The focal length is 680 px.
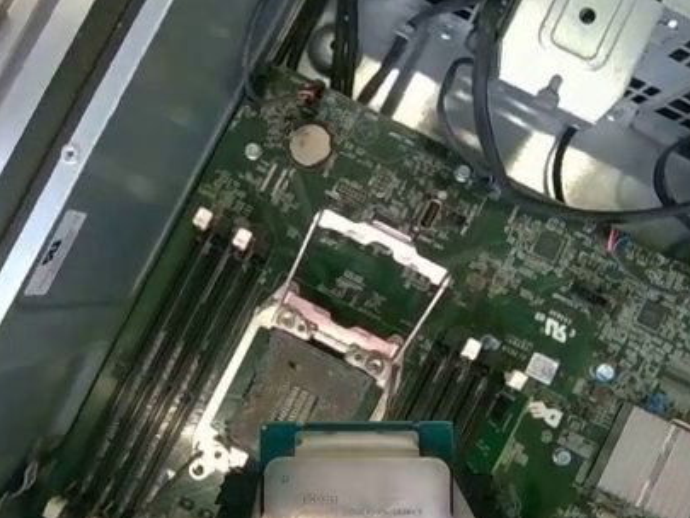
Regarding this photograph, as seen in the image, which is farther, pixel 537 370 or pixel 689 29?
pixel 537 370

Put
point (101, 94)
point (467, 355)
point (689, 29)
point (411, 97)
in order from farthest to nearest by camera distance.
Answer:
point (411, 97), point (467, 355), point (689, 29), point (101, 94)

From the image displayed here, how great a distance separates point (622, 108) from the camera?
0.34m

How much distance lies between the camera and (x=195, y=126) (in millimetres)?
285

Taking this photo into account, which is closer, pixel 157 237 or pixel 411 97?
pixel 157 237

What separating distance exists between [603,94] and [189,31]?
0.15 meters

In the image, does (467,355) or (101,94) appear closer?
(101,94)

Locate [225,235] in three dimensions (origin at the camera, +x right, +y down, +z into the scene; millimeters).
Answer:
(-55, -11, 308)

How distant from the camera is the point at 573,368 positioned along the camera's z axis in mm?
323

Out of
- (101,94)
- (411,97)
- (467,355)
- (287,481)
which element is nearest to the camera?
(287,481)

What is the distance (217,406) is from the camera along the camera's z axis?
0.32 m

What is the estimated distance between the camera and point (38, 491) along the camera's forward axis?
31.2 cm

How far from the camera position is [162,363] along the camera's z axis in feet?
1.04

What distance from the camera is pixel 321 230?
1.059ft

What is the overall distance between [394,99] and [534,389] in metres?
0.16

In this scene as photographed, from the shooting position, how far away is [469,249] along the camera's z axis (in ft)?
1.06

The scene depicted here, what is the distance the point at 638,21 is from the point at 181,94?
17.0cm

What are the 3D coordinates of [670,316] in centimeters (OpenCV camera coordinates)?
(15.4, 2.7, 32.5)

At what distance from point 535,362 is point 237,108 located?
7.34 inches

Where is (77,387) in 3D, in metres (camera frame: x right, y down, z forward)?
(-0.124, 0.060, 0.310)

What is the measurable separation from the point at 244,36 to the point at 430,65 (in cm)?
10.2

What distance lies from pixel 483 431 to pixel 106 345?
17.8 cm

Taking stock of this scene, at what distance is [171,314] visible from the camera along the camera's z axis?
319 mm
